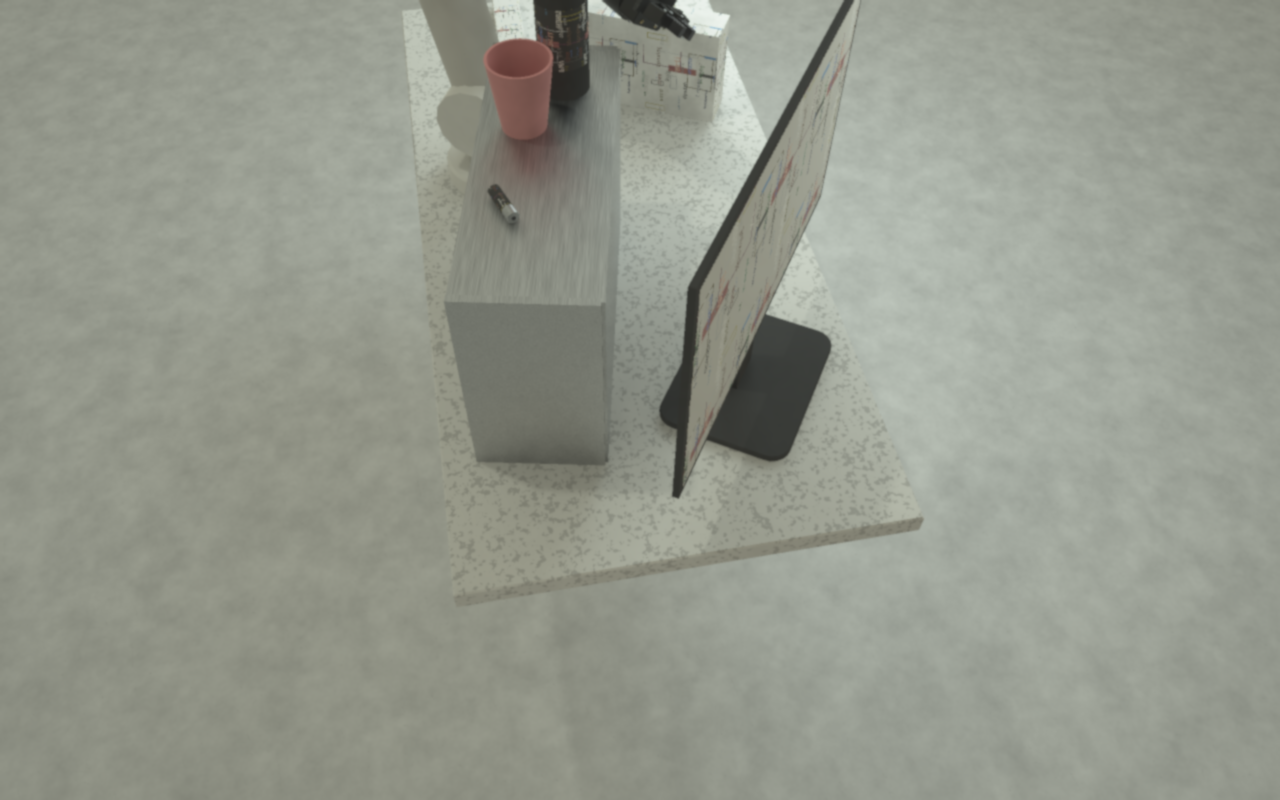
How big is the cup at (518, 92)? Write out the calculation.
Real span ~ 10.7 cm
Endpoints: (518, 38), (518, 138)
Apparent span = 138 - 38 = 100 px
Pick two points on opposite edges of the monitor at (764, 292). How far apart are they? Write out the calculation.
Real span ~ 47.7 cm
Endpoints: (729, 447), (824, 36)
Apparent span = sqrt((824 - 729)**2 + (447 - 36)**2) = 422 px
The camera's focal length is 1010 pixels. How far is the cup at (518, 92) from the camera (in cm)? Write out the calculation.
Distance from the camera = focal length * real span / apparent span = 1010 * 10.7 / 100 = 108.1 cm
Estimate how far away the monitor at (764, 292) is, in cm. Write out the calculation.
Distance from the camera = focal length * real span / apparent span = 1010 * 47.7 / 422 = 114.2 cm
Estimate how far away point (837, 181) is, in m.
2.47
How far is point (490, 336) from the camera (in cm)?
102.9
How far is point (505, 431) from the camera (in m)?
1.16
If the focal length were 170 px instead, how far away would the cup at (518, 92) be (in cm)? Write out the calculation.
Distance from the camera = focal length * real span / apparent span = 170 * 10.7 / 100 = 18.2 cm
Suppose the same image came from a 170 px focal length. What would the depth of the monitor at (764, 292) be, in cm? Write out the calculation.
Distance from the camera = focal length * real span / apparent span = 170 * 47.7 / 422 = 19.2 cm
